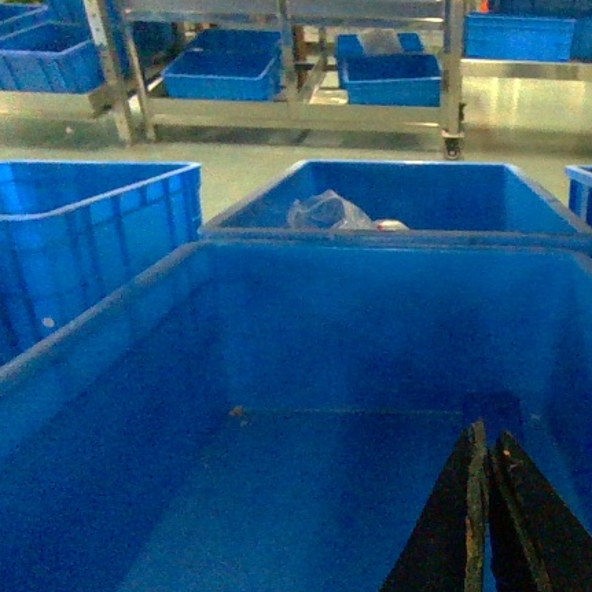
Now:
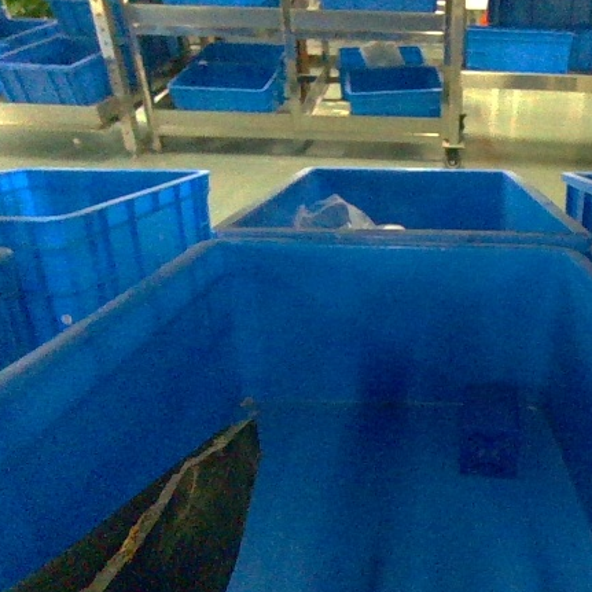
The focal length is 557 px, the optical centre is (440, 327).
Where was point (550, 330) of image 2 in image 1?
[554, 337]
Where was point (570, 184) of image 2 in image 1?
[574, 179]
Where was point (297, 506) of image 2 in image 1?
[287, 526]
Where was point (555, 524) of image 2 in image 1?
hidden
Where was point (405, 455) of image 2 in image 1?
[402, 469]
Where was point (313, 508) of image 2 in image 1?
[304, 529]
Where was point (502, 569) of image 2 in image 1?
hidden
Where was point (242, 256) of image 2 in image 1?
[229, 258]
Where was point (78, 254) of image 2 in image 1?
[60, 254]
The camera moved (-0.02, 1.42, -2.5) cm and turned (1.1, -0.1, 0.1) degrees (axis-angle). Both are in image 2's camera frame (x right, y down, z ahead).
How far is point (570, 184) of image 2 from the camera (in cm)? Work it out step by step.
Same point in image 1: (574, 179)
Lens distortion: small
With the camera's turn undone = (574, 179) rotated by (-1.1, 0.1, -0.1) degrees = (574, 190)
Shift in y = 190 - 184 = 6 px, too small to triangulate
Depth ≈ 88.8 cm
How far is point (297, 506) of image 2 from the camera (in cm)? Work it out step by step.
Same point in image 1: (287, 526)
Lens distortion: small
With the camera's turn undone = (287, 526) rotated by (-1.1, 0.1, -0.1) degrees = (287, 538)
Shift in y = 538 - 506 = 32 px
Pixels from centre = 538 - 327 = 211 px
Depth = (focal length × move down - pixels from centre × move ahead) / shift = (557 × 1.42 - 211 × (-2.5)) / 32 = (790.94 - (-527.5)) / 32 = 1318.44 / 32 = 41.2 cm
